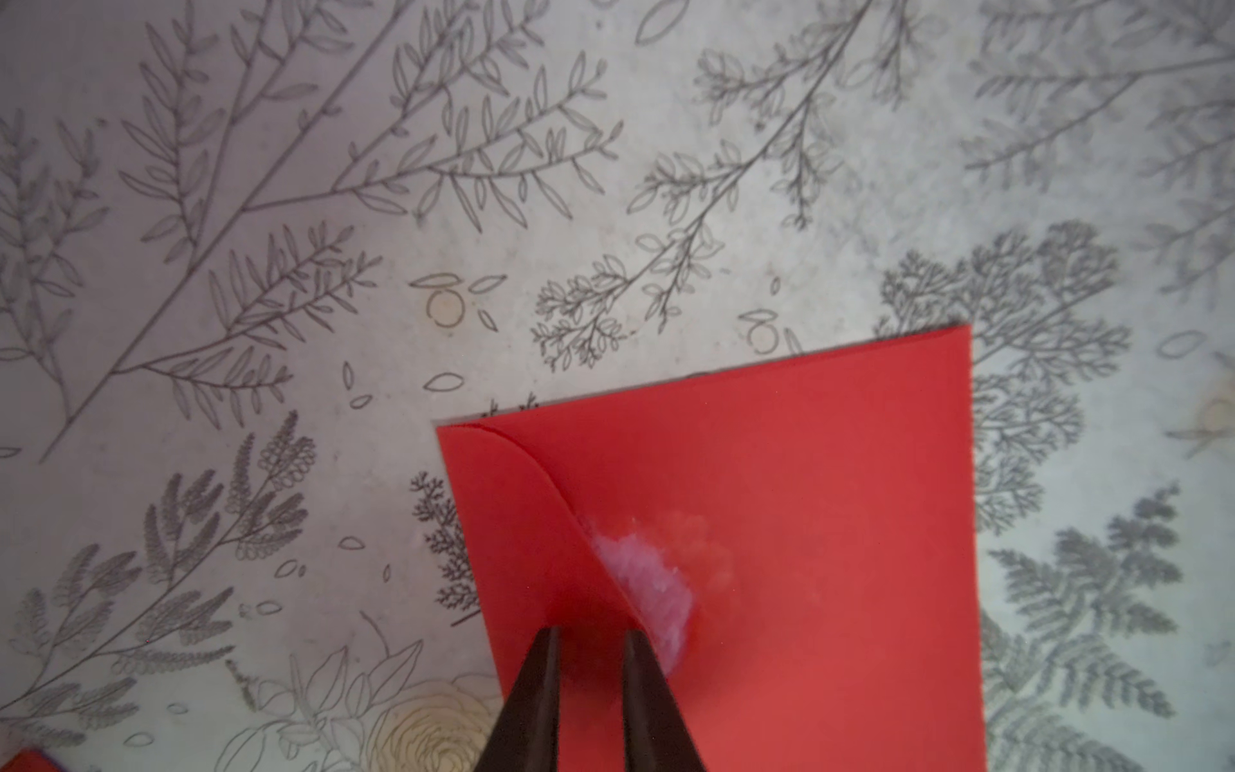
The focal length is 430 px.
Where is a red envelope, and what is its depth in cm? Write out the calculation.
Position in the image: (765, 489)
Opposite edges: (472, 568), (974, 549)
Size in the image = sqrt((974 - 472)**2 + (568 - 549)**2) = 502 px
Real size ~ 11.0 cm
Distance = focal length * real size / size in the image = 430 * 11.0 / 502 = 9.4 cm
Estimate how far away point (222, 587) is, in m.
0.10
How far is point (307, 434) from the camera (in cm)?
8.9
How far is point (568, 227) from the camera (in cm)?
8.3
